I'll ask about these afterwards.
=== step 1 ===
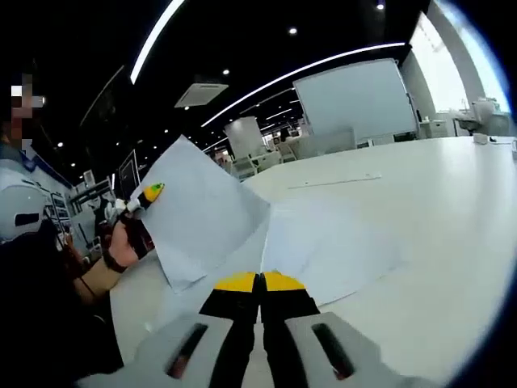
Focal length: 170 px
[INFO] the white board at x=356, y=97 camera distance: 94 cm
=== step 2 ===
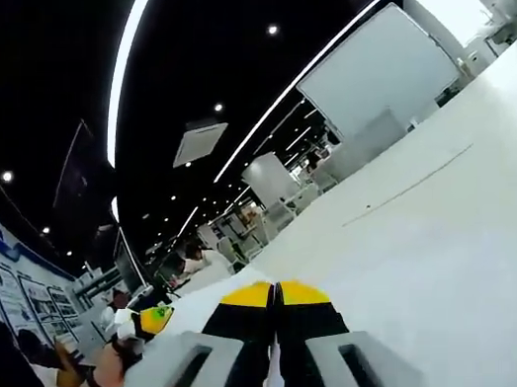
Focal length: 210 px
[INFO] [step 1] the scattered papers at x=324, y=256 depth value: 20 cm
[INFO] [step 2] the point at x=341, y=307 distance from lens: 17 cm
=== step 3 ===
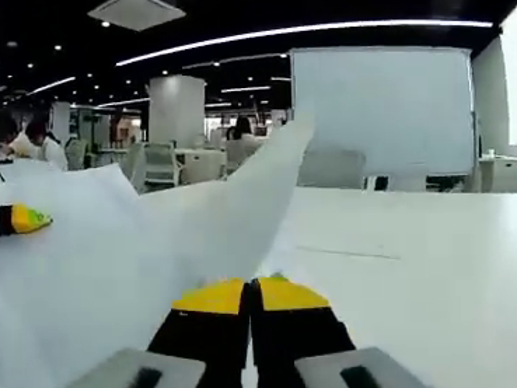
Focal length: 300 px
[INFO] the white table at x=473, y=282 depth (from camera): 30 cm
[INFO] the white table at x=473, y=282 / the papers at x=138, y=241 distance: 41 cm
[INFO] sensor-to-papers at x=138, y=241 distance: 29 cm
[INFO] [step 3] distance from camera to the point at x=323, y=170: 119 cm
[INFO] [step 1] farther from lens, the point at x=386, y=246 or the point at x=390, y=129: the point at x=390, y=129
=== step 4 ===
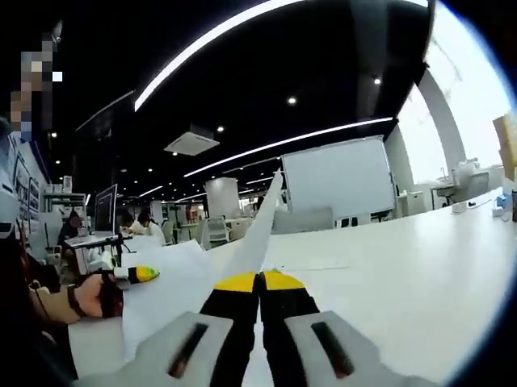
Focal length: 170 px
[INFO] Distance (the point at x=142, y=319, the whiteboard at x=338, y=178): 139 cm
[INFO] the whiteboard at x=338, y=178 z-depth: 124 cm
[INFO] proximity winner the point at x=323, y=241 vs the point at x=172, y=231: the point at x=323, y=241
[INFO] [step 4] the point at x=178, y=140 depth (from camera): 302 cm
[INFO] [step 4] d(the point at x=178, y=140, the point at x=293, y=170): 269 cm
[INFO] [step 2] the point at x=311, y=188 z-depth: 369 cm
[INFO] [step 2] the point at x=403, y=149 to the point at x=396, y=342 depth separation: 46 cm
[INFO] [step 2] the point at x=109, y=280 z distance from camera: 343 cm
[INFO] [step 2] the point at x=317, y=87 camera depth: 111 cm
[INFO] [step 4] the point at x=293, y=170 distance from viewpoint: 137 cm
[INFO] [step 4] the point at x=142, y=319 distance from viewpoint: 17 cm
